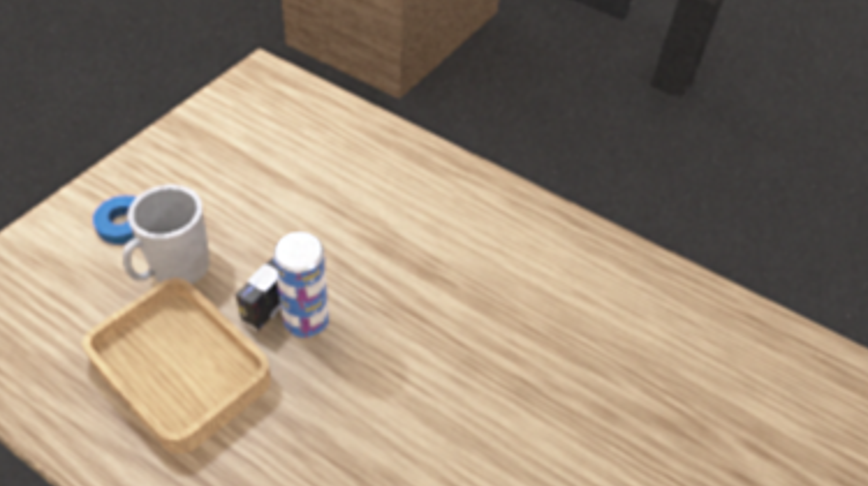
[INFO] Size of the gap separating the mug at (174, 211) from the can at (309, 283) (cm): 11.5
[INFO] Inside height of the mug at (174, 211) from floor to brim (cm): 9.2
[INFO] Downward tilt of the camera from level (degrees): 50
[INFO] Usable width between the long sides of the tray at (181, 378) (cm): 12.0
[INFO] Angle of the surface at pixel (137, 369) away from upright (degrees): 90
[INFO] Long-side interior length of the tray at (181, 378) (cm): 16.7
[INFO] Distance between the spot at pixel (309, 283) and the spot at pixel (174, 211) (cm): 23.1
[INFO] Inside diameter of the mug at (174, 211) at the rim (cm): 7.3
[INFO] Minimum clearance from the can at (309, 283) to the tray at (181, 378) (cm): 4.8
